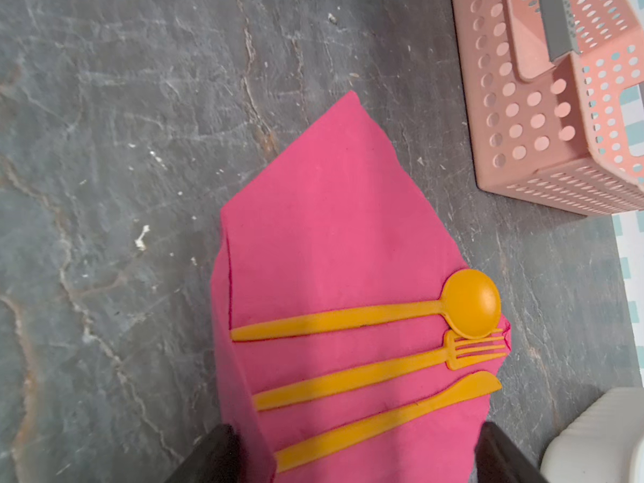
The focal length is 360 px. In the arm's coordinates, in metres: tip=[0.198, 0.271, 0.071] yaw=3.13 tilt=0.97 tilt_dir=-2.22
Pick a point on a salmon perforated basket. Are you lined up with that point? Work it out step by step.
Salmon perforated basket: at (553, 48)
Spot straight below the gripper: (250, 418)
Offset right in the picture ≈ 0.149 m
Offset up in the picture ≈ 0.192 m
Picture right, in the arm's axes = (cos(yaw), sin(yaw)) = (cos(3.13), sin(3.13)) = (-1.000, 0.012)
Picture up, in the arm's axes = (-sin(yaw), cos(yaw)) = (-0.012, -1.000)
Move = offset right × picture right + offset up × picture up = 0.149 × (-1.000, 0.012) + 0.192 × (-0.012, -1.000) = (-0.151, -0.190) m
New position = tip + move = (0.198, 0.271) + (-0.151, -0.190) = (0.047, 0.081) m
Distance to move = √((-0.151)² + (-0.190)²) = 0.243 m
Lined up (within 0.02 m)? 0.243 ≥ 0.02, so no
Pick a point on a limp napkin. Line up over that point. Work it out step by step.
Limp napkin: at (334, 236)
Spot straight below the gripper: (250, 418)
Offset right in the picture ≈ 0.037 m
Offset up in the picture ≈ 0.073 m
Picture right, in the arm's axes = (cos(yaw), sin(yaw)) = (cos(3.13), sin(3.13)) = (-1.000, 0.012)
Picture up, in the arm's axes = (-sin(yaw), cos(yaw)) = (-0.012, -1.000)
Move = offset right × picture right + offset up × picture up = 0.037 × (-1.000, 0.012) + 0.073 × (-0.012, -1.000) = (-0.038, -0.073) m
New position = tip + move = (0.198, 0.271) + (-0.038, -0.073) = (0.160, 0.198) m
Distance to move = √((-0.038)² + (-0.073)²) = 0.082 m
Lined up before the move (within 0.02 m)? 0.082 ≥ 0.02, so no
